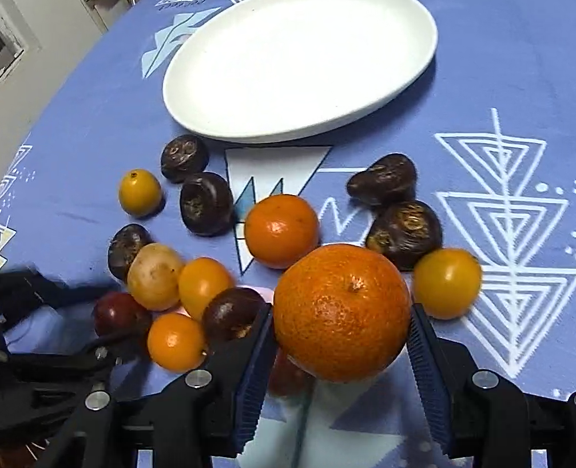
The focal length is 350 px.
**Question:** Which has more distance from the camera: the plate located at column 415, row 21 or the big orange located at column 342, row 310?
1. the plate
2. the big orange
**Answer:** 1

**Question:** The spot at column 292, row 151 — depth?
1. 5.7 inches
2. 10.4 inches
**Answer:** 2

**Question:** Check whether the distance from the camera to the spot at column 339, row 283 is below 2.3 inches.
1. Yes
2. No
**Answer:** 2

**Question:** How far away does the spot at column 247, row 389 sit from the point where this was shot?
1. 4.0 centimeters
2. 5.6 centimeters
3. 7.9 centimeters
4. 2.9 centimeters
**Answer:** 3

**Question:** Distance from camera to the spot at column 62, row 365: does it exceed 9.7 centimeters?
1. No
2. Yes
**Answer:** 2

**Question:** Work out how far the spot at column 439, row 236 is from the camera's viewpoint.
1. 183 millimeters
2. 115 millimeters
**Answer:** 1

